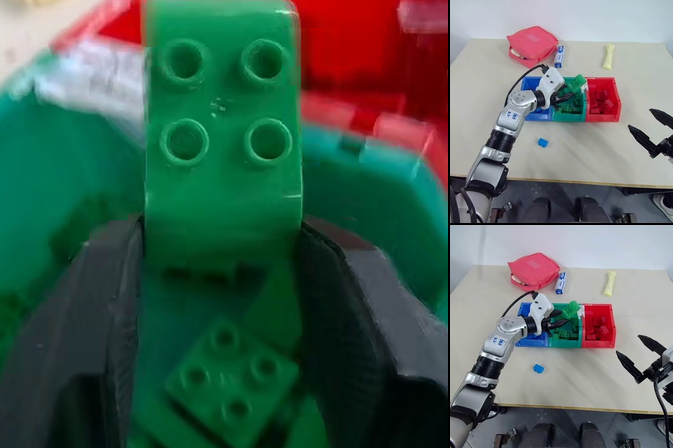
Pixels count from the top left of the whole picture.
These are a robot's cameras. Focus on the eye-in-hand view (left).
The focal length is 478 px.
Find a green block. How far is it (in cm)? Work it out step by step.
Position in the image: (220, 129)
Opposite edges: (144, 132), (299, 131)
Apparent size = √((299 − 144)² + (132 − 131)²) = 155 px
Physical size ≈ 3.0 cm
Distance from the camera = focal length × physical size ÷ apparent size = 478 × 3.0 ÷ 155 = 9.3 cm
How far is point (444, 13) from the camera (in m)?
0.198
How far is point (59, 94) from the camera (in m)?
0.173
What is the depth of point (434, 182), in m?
0.124
